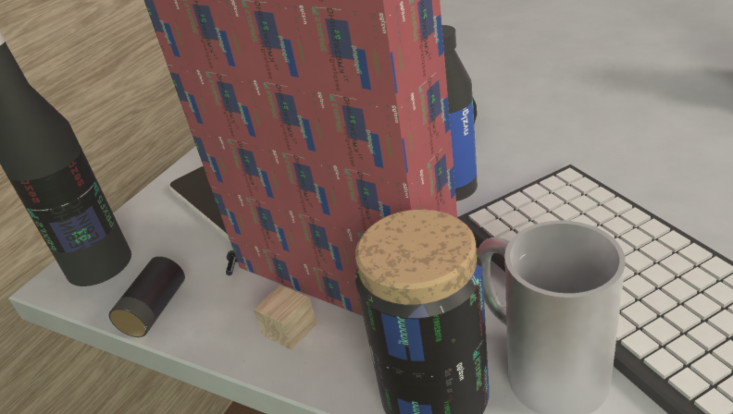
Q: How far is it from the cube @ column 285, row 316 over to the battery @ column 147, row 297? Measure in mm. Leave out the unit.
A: 121
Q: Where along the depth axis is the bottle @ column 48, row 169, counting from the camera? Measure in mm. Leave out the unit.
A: 508
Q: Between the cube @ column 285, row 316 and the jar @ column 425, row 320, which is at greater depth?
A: cube
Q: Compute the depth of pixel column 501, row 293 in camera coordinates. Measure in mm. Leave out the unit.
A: 494
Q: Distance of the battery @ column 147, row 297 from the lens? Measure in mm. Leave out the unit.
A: 508
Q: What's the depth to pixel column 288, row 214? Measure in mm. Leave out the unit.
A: 473
